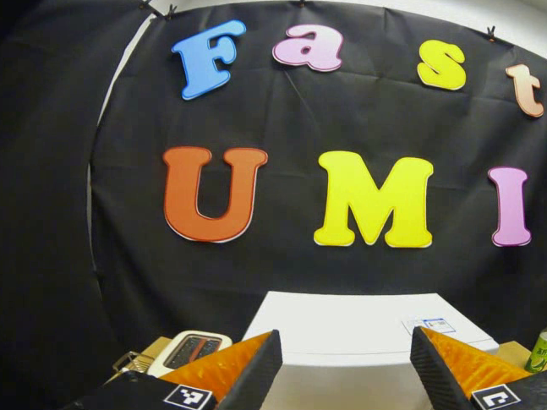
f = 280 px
- Euclidean the surface at (217, 181)–the surface at (527, 280): 40.6 in
- the surface at (527, 280) camera range: 21.7 in
- 3D distance between the surface at (329, 240) and the surface at (165, 357): 19.5 in
- farther from camera (the surface at (165, 357) vs the surface at (217, 181)): The surface at (217, 181)
- distance from camera to the surface at (335, 74): 27.2 in
- the surface at (148, 126) camera range: 28.5 in
- the surface at (329, 240) observed depth: 26.3 in
